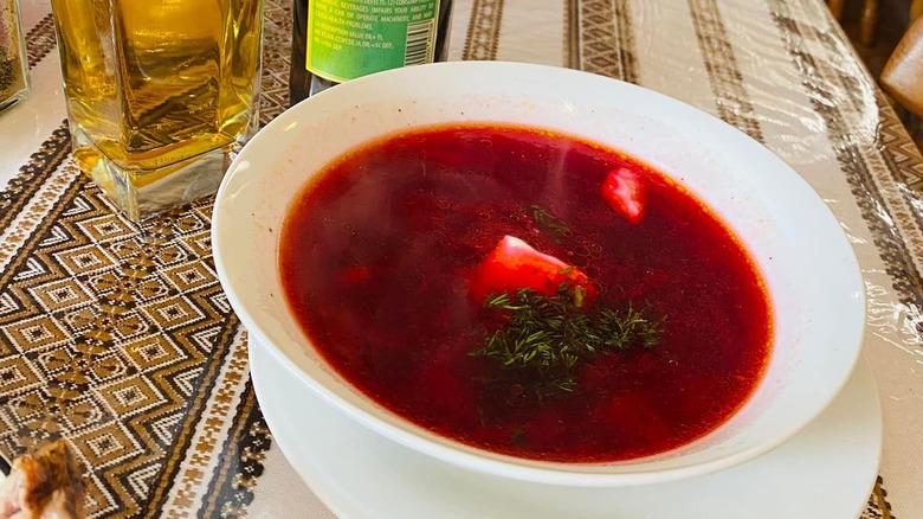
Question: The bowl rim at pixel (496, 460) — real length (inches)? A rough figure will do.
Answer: 7 inches

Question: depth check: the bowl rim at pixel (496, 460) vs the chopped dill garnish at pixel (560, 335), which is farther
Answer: the chopped dill garnish

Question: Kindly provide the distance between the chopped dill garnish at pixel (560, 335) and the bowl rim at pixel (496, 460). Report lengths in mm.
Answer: 89 millimeters

